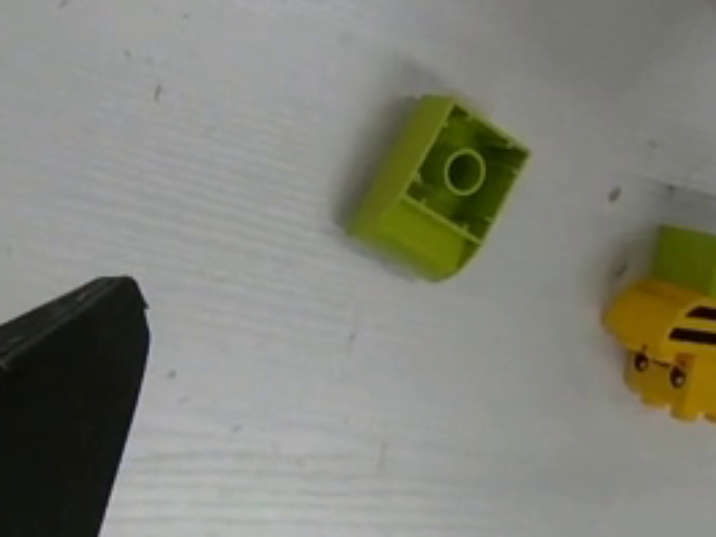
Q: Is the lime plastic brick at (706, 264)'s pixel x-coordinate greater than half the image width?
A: yes
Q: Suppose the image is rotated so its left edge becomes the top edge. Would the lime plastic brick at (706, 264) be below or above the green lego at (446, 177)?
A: below
